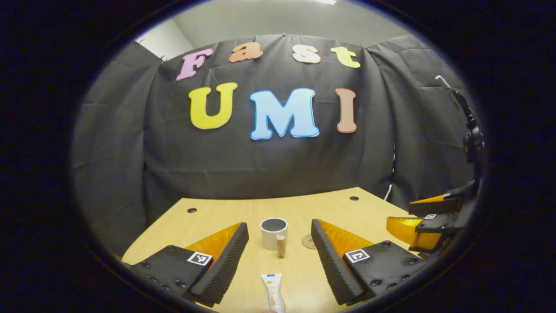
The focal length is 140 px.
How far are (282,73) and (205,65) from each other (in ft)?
1.796

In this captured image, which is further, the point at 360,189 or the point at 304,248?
the point at 360,189

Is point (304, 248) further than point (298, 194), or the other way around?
point (298, 194)

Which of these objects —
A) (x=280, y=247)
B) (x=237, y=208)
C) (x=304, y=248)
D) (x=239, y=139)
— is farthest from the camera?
(x=239, y=139)

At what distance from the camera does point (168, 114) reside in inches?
26.54

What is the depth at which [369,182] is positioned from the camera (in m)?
0.818

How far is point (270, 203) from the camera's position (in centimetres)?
70.3

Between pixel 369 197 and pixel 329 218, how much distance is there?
0.355 meters

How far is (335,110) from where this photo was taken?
0.744m

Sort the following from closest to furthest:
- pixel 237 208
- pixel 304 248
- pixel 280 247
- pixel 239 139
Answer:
pixel 280 247 → pixel 304 248 → pixel 237 208 → pixel 239 139

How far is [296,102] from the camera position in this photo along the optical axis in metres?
0.726

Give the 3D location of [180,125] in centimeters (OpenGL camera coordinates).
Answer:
(-60.9, 24.2, -69.5)

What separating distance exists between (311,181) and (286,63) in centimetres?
86.2

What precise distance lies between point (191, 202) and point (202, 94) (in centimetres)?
74.0

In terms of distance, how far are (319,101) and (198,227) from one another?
0.959 m

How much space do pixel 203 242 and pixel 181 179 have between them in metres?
0.870

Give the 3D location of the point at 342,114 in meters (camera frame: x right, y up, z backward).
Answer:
(0.398, 0.311, -0.745)

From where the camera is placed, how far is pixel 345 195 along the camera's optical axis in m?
0.742

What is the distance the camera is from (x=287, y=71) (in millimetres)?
698

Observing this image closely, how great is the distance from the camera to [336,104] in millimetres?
741

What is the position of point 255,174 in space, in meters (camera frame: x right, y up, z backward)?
(-0.128, -0.094, -0.769)

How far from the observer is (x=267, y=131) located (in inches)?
29.23
